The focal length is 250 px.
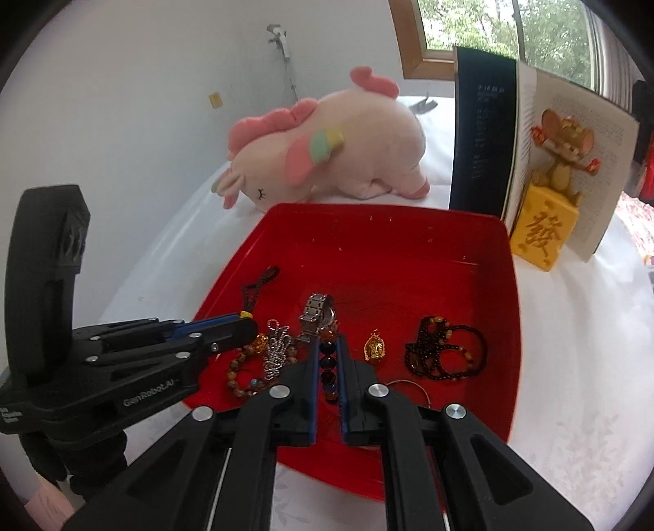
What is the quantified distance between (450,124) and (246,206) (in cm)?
53.7

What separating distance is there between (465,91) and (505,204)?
0.348ft

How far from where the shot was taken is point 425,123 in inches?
20.19

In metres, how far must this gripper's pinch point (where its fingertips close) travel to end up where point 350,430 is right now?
0.065

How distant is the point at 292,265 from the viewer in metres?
0.305

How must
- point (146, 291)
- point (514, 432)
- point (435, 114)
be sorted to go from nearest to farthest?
point (514, 432) < point (146, 291) < point (435, 114)

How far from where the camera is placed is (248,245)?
0.256m

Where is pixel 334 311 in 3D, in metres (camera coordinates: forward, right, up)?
(0.243, 0.007, -0.032)

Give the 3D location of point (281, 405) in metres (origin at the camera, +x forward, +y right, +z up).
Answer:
(0.072, -0.014, -0.041)

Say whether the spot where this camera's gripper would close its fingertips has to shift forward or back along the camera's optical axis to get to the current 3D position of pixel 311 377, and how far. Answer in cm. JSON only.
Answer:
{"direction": "back", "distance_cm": 3.9}

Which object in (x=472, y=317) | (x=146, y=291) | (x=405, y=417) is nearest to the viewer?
(x=405, y=417)

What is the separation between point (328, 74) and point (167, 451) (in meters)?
1.761

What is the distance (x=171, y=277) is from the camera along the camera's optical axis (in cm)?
36.6

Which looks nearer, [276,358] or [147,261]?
[276,358]

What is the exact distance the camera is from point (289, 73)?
121.4cm

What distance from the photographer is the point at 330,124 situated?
26.4 centimetres

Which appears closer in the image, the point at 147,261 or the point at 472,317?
the point at 472,317

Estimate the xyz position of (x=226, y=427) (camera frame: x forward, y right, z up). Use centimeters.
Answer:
(6.4, -3.1, -4.7)

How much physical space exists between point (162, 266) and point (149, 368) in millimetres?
398

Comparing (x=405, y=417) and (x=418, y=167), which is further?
(x=418, y=167)

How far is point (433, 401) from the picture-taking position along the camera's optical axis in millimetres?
170

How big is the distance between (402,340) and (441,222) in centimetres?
11.7

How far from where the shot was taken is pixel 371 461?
0.502ft

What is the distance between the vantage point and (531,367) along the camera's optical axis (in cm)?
15.7

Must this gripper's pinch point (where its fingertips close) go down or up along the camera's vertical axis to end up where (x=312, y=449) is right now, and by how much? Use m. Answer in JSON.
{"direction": "down", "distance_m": 0.103}

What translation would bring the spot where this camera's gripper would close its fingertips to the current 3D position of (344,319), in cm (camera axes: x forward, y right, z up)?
(11.2, 1.7, -0.3)

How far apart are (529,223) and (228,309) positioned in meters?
0.333
